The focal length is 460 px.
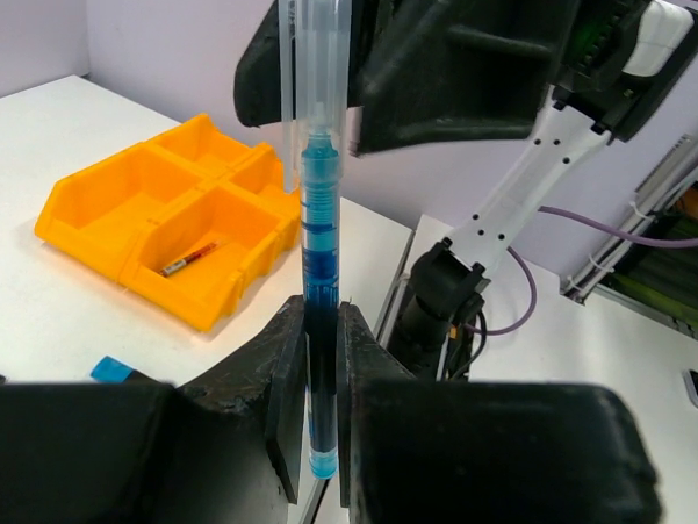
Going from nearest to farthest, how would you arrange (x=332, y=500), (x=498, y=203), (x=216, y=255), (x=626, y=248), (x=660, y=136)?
(x=332, y=500) < (x=498, y=203) < (x=216, y=255) < (x=660, y=136) < (x=626, y=248)

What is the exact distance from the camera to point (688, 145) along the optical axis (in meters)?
0.639

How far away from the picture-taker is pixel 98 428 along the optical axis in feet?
0.105

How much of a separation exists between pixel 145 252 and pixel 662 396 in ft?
2.473

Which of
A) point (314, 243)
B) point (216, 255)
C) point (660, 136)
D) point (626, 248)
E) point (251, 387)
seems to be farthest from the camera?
point (626, 248)

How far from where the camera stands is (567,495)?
3.0cm

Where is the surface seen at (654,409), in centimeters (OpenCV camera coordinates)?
(44.2, 21.3, 66.0)

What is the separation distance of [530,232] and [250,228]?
1.620ft

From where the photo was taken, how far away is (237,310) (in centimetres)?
55.6

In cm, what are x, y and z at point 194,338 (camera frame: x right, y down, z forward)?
(-17.3, 8.6, 50.8)

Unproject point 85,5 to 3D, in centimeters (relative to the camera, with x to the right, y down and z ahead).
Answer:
(-46.8, -45.6, 79.2)

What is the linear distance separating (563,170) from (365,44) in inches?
15.72

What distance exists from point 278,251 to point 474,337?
0.304 metres

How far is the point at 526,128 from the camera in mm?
139

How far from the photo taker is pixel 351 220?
77.3 centimetres

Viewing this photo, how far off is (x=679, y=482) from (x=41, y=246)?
2.748 feet

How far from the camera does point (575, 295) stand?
0.799 metres

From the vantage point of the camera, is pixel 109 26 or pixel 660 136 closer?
pixel 660 136

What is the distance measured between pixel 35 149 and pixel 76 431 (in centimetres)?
78.3

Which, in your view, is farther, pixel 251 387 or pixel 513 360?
pixel 513 360

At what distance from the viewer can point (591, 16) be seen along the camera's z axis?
22.7cm

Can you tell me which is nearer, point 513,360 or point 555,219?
point 513,360

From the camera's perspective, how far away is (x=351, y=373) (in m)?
0.086
